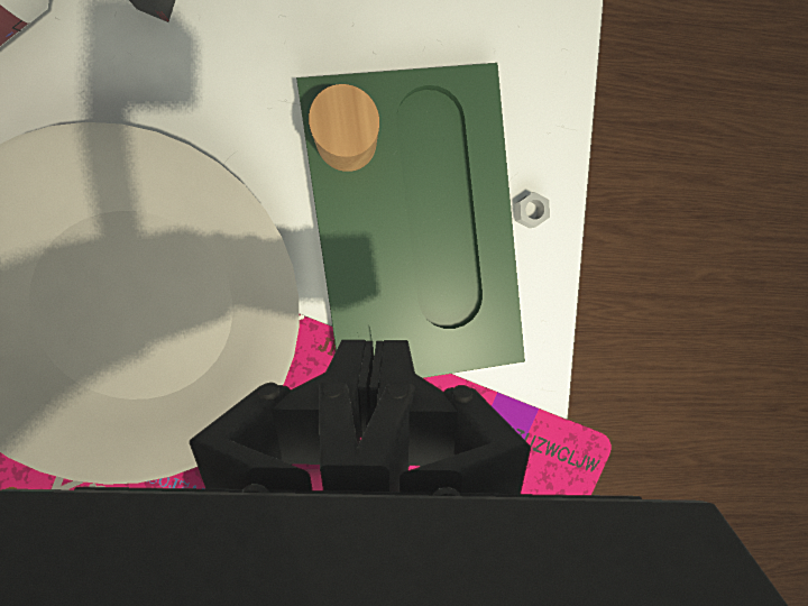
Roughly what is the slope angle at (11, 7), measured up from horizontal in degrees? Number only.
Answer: 87
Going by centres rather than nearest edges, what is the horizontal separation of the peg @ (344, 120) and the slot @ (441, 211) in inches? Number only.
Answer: 2.7
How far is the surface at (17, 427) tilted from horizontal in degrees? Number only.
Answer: 29
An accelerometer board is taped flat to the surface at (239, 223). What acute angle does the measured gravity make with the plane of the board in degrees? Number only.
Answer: 61
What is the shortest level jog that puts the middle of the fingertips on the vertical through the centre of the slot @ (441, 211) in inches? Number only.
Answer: 3.0
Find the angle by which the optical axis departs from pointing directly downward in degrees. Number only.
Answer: 9
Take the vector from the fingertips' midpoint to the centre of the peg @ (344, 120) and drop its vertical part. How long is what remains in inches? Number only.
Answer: 4.0
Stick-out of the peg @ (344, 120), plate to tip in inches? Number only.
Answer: 1.2
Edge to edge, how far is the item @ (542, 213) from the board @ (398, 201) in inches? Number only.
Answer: 0.3
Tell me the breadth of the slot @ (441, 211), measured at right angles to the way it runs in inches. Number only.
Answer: 1.6
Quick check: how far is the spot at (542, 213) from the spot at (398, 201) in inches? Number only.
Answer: 3.7
